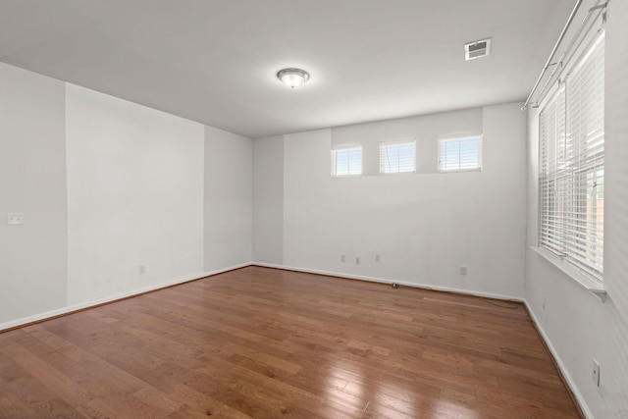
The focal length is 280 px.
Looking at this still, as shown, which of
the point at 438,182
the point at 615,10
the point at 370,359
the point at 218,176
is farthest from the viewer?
the point at 218,176

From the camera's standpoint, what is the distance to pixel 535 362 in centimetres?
231

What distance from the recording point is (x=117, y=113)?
3.81 meters

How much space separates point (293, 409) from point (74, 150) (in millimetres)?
3752

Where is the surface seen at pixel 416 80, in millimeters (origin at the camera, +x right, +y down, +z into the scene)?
(1165, -1460, 3199)

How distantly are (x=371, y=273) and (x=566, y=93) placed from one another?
345cm

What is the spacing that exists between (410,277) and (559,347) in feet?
7.46

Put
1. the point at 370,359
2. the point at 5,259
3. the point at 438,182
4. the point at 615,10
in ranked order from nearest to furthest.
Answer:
the point at 615,10 → the point at 370,359 → the point at 5,259 → the point at 438,182

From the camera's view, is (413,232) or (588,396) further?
(413,232)

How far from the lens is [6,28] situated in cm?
229

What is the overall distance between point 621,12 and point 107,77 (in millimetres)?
4239

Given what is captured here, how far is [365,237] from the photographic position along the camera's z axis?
4.90 meters

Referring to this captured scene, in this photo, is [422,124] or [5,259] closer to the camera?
[5,259]

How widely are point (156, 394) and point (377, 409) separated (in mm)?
1460

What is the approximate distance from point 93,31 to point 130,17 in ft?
1.51

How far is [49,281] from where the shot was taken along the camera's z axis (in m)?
3.18

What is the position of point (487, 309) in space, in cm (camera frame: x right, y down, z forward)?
(216, 125, 351)

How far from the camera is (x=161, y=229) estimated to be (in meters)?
4.39

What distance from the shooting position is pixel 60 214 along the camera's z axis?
327cm

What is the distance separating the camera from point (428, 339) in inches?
107

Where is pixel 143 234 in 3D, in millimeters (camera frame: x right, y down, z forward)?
(-2515, 362, 4160)

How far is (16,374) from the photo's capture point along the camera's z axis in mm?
2113

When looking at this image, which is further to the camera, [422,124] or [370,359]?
[422,124]
